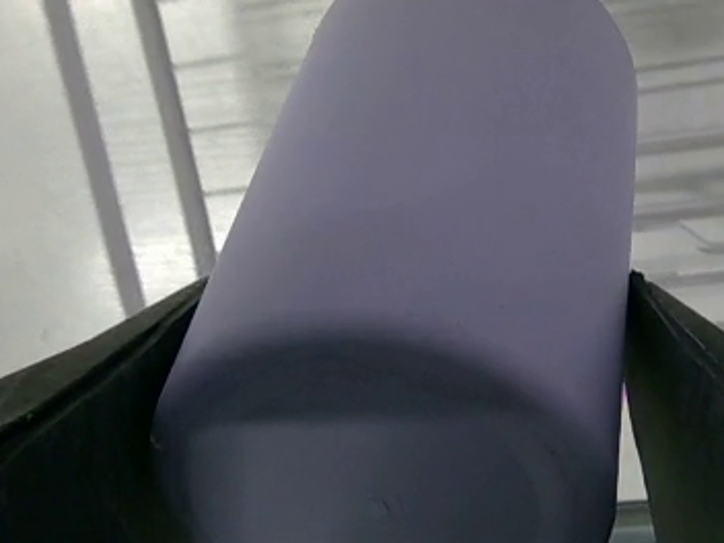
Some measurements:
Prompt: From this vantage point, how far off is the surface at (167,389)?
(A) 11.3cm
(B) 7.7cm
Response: A

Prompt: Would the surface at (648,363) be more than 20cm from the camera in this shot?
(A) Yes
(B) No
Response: B

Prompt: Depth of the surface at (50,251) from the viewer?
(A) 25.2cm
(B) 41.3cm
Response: B

